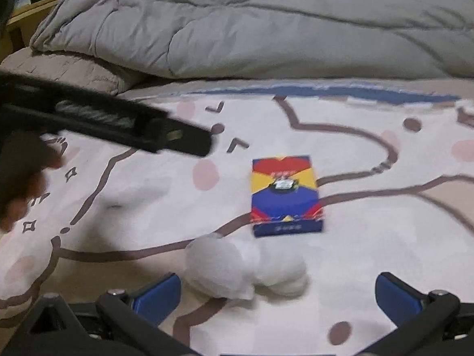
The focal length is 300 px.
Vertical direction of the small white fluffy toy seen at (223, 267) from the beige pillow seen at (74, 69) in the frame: down
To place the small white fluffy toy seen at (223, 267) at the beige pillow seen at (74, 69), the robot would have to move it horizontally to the left in the image.
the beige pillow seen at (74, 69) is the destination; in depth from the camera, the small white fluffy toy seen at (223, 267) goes farther
